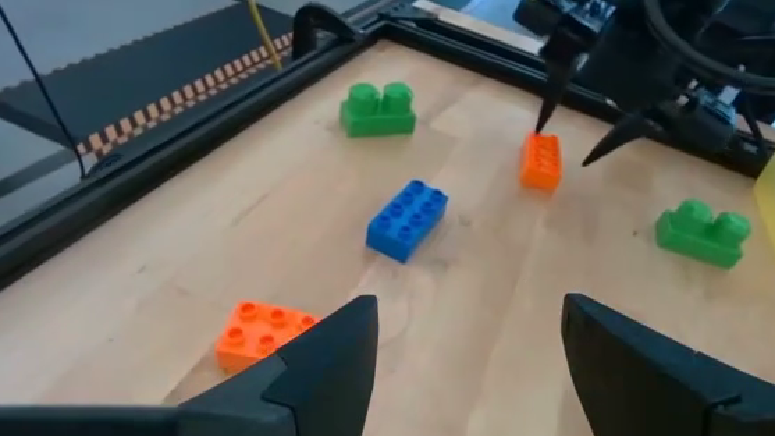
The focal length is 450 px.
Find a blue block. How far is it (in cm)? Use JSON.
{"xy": [412, 213], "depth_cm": 31.2}
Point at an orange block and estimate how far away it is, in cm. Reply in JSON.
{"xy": [541, 156], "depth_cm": 39.8}
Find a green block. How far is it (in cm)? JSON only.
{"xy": [706, 238], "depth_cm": 36.6}
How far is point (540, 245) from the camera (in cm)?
34.8
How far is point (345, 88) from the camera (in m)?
0.45
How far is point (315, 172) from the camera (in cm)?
35.6
